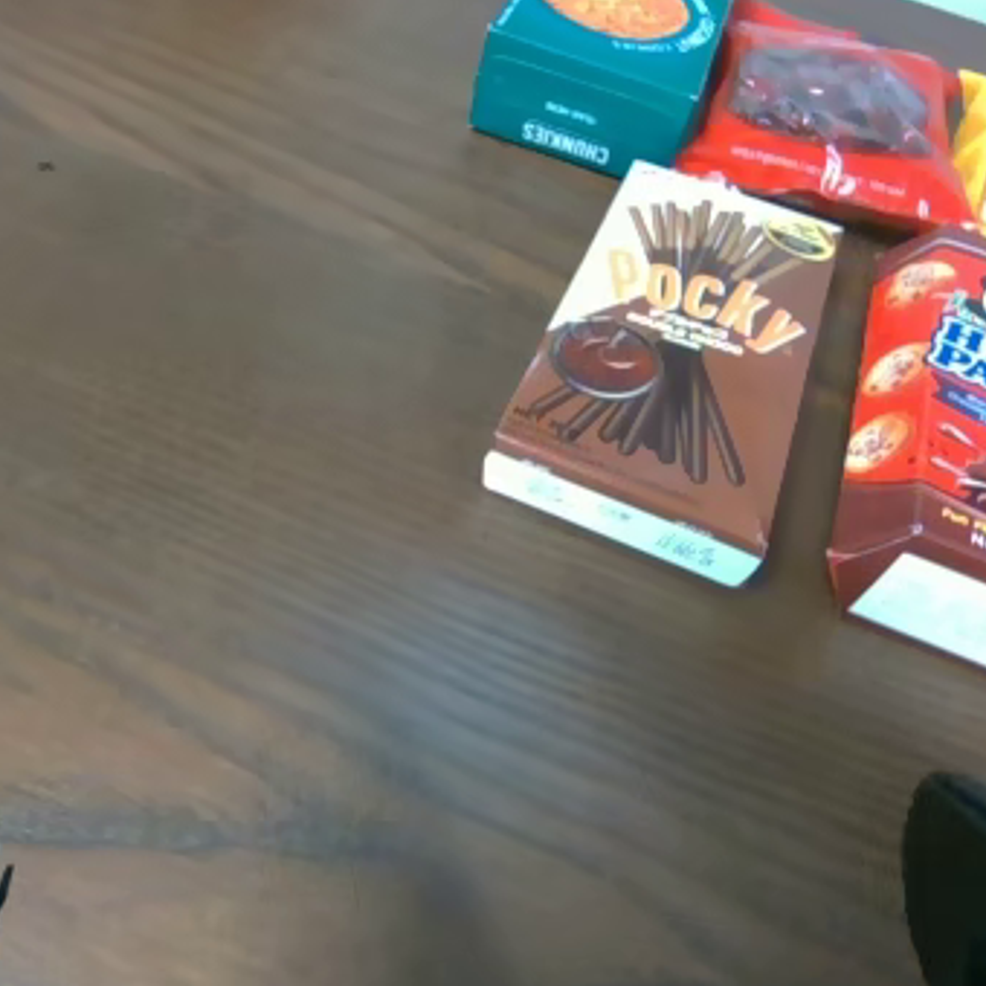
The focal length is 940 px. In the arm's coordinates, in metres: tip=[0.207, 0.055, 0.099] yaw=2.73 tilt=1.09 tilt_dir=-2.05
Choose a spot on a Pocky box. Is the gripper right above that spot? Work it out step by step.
Pocky box: pixel (671, 369)
Where the gripper would land: below the picture
Offset right in the picture ≈ 0.077 m
Offset up in the picture ≈ 0.162 m
Picture right, in the arm's axes = (cos(yaw), sin(yaw)) = (cos(2.73), sin(2.73)) = (-0.916, 0.400)
Picture up, in the arm's axes = (-sin(yaw), cos(yaw)) = (-0.400, -0.916)
Move = offset right × picture right + offset up × picture up = 0.077 × (-0.916, 0.400) + 0.162 × (-0.400, -0.916) = (-0.135, -0.118) m
Target = tip + move = (0.207, 0.055) + (-0.135, -0.118) = (0.072, -0.063) m
Length of the move = √((-0.135)² + (-0.118)²) = 0.179 m
Lined up (within 0.02 m)? 0.179 ≥ 0.02, so no
